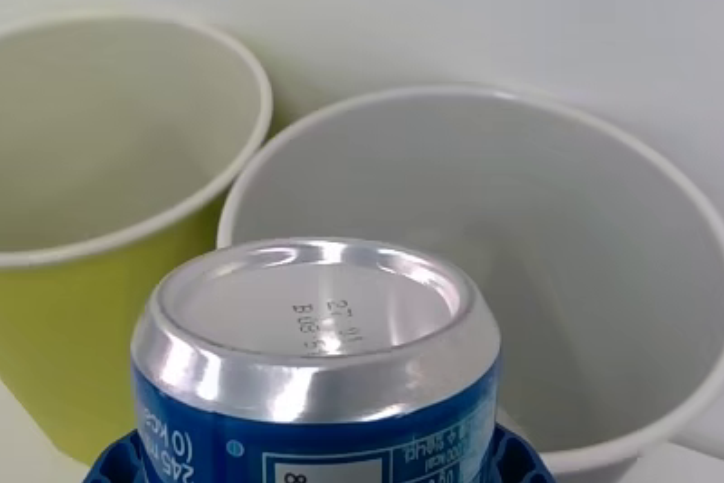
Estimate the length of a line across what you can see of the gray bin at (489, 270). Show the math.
Physical size ≈ 20.0 cm
Edges: (313, 113), (719, 391)
Size in the image = √((719 - 313)² + (391 - 113)²) = 492 px
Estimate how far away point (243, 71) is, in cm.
37.4
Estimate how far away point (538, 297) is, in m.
0.394
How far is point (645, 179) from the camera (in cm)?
31.8
